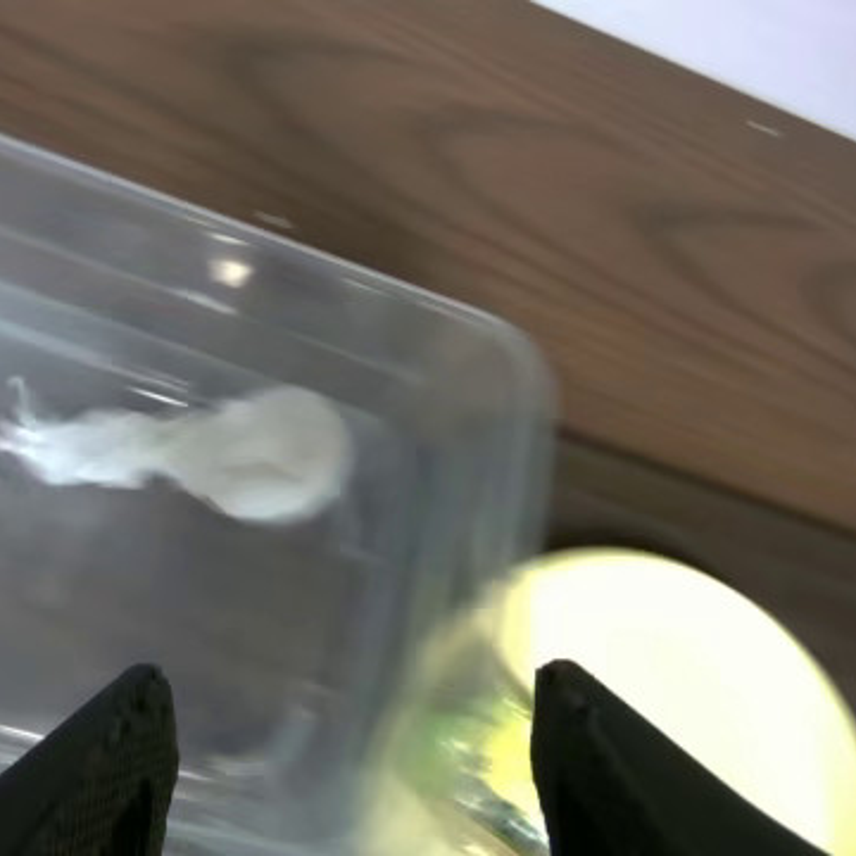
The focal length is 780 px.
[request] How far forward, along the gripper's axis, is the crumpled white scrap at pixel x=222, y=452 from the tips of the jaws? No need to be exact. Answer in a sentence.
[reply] Only counting the approach direction, the crumpled white scrap at pixel x=222, y=452 is forward of the fingertip plane by 6 in.
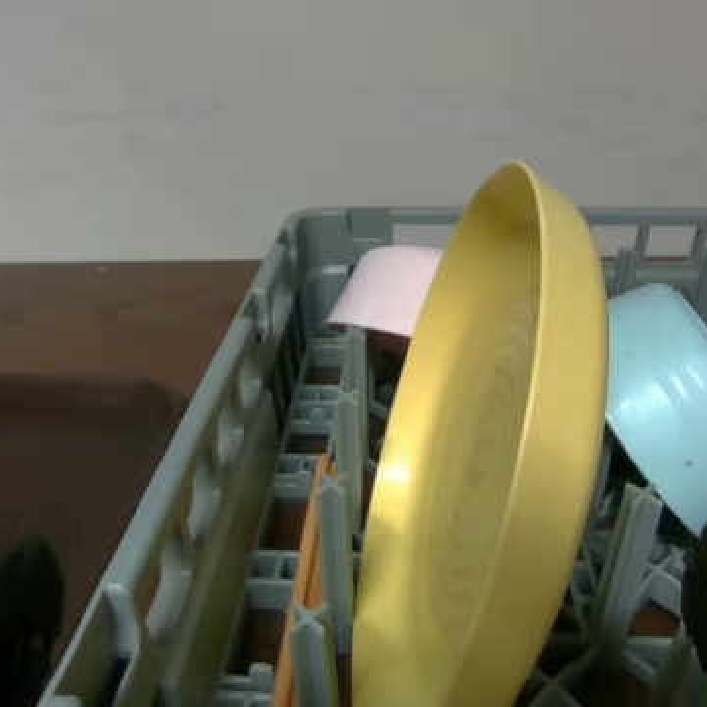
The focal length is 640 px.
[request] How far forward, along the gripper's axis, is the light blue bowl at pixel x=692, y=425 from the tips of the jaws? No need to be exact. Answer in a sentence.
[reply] Only counting the approach direction, the light blue bowl at pixel x=692, y=425 is forward of the fingertip plane by 5 in.
